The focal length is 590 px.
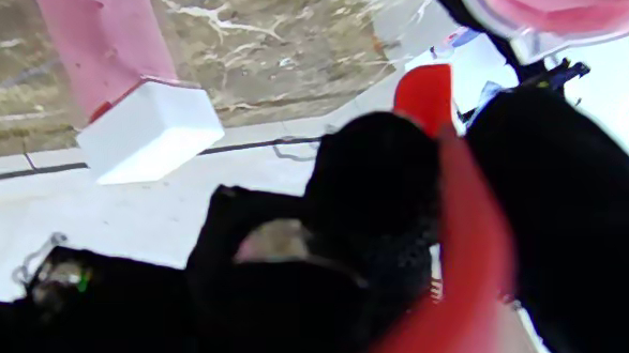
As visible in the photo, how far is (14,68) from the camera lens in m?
0.415

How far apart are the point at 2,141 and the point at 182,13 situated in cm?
23.3

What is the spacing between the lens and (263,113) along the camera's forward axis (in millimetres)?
814

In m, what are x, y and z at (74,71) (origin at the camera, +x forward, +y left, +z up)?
(0.307, 0.132, 0.058)

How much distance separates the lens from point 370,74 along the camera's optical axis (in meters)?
0.877

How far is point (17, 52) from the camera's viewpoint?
1.310 feet

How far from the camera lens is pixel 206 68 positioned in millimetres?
574

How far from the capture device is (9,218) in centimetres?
52.9

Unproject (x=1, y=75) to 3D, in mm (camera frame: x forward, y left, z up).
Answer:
(416, 237, 78)

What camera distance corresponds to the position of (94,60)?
296 mm

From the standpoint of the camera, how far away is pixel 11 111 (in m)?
0.479

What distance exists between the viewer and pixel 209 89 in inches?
25.19

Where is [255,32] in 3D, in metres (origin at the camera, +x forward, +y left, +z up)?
(0.554, 0.058, 0.134)
